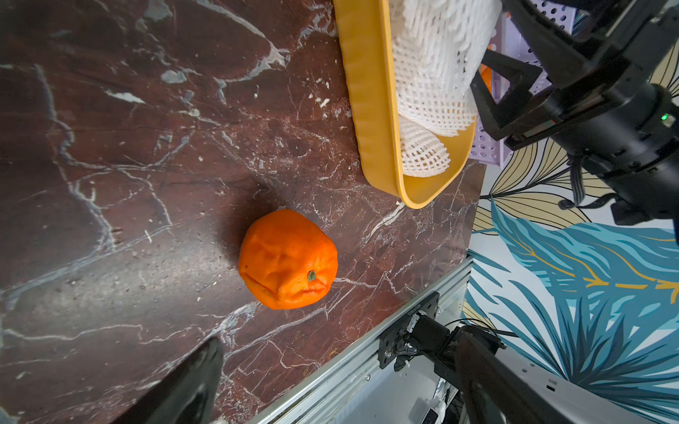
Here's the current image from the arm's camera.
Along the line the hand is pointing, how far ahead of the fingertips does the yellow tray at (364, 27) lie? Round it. 16 centimetres.
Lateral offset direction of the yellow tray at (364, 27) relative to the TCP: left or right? Right.
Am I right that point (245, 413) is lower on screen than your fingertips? Yes.
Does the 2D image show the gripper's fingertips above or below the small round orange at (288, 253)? Below.
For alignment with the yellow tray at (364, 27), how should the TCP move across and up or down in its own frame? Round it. 2 centimetres right, then 12 centimetres up.
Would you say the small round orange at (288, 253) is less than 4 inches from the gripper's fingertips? Yes.
